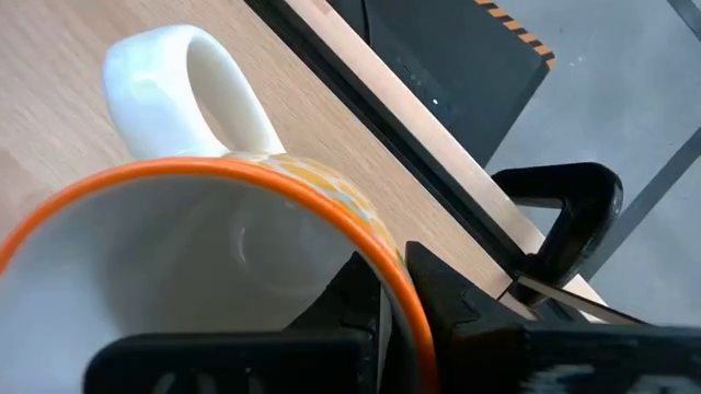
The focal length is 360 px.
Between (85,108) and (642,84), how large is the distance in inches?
59.73

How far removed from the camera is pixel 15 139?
158mm

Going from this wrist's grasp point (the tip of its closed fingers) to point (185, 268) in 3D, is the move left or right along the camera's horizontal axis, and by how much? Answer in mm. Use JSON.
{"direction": "left", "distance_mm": 69}

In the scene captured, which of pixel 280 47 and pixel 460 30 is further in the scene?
pixel 460 30

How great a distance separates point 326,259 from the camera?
0.141m

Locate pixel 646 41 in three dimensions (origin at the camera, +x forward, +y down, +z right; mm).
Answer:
(1171, -526, 970)

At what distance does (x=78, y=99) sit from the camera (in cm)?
16.2

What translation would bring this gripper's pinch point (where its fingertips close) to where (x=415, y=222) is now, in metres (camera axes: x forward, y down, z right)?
(0.079, -0.006, 0.021)

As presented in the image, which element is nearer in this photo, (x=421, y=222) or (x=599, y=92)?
(x=421, y=222)

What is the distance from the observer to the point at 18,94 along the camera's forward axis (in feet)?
0.519

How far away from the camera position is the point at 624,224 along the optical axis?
117.7 centimetres

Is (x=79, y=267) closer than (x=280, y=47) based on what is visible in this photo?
Yes

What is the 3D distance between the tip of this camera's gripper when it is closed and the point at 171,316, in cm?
7.6

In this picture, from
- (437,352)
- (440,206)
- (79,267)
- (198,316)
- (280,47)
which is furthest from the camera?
(440,206)

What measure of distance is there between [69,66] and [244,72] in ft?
0.257

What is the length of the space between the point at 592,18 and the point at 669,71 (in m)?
0.333

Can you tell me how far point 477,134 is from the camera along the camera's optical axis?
42.20 inches

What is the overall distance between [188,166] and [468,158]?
0.175m

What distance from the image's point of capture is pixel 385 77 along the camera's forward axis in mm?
213

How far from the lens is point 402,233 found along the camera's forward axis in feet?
0.614

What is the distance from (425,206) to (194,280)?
0.386ft

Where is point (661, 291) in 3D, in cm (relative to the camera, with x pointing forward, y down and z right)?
(120.7, 32.0, 104.9)

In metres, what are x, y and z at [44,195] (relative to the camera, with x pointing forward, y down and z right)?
(0.161, -0.001, -0.143)

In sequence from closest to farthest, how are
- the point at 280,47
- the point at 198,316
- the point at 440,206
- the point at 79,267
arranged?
the point at 79,267
the point at 198,316
the point at 280,47
the point at 440,206

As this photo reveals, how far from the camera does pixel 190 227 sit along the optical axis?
119 millimetres

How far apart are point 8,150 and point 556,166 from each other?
303 mm

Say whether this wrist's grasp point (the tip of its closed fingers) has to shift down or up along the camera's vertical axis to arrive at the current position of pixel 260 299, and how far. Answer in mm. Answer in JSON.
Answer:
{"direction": "down", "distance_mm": 20}
